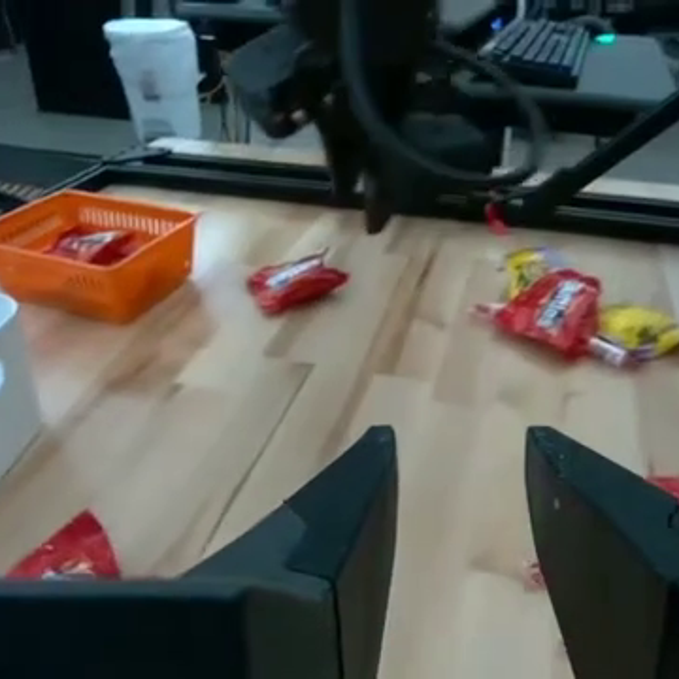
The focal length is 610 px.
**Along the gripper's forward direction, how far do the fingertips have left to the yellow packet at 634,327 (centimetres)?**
34.1 centimetres

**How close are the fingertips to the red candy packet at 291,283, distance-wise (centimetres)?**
41.6 centimetres

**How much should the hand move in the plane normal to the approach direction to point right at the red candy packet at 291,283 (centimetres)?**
10.7 centimetres to the left, then 6.9 centimetres down

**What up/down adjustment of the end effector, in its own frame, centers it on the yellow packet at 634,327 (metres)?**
0.089 metres down

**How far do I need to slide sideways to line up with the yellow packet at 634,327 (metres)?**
0.160 metres to the right

